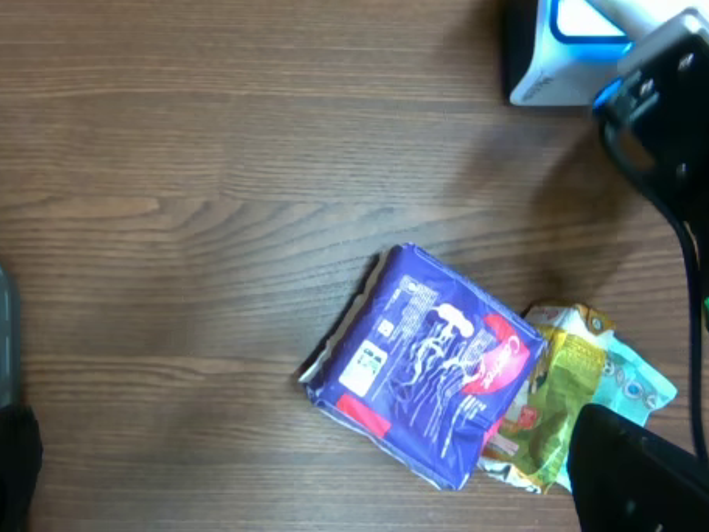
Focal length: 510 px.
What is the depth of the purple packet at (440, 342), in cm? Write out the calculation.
Actual span ≈ 12.7 cm
Edges: (375, 442), (477, 287)
Apparent span = √((477 - 375)² + (442 - 287)²) = 186 px
Depth = focal length · actual span / apparent span = 510 · 12.7 / 186 = 34.8 cm
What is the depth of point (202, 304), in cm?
39.5
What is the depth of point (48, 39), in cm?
41.2
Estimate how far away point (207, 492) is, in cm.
37.9
